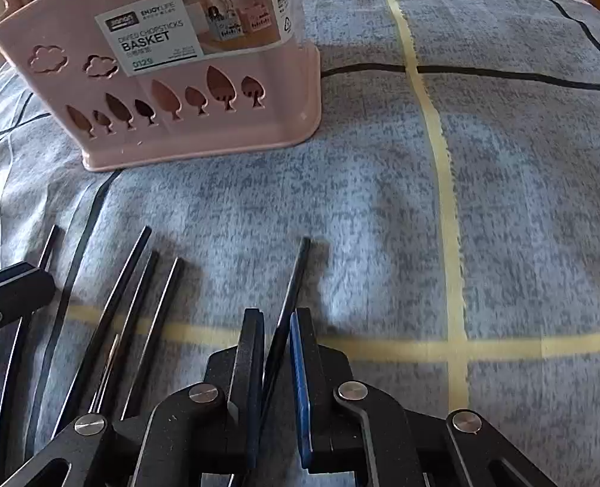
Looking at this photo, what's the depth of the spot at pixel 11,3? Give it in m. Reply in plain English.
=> The spot at pixel 11,3 lies at roughly 0.117 meters from the camera.
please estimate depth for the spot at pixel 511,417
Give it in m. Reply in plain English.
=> The spot at pixel 511,417 sits 0.098 meters from the camera.
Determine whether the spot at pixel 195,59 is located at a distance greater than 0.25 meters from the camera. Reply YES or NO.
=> NO
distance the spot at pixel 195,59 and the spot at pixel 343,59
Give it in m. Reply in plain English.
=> distance from the spot at pixel 195,59 to the spot at pixel 343,59 is roughly 0.101 meters
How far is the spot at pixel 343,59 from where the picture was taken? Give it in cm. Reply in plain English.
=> The distance from the camera to the spot at pixel 343,59 is 20.1 centimeters.
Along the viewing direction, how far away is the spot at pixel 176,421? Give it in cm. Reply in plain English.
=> The camera is separated from the spot at pixel 176,421 by 6.5 centimeters.
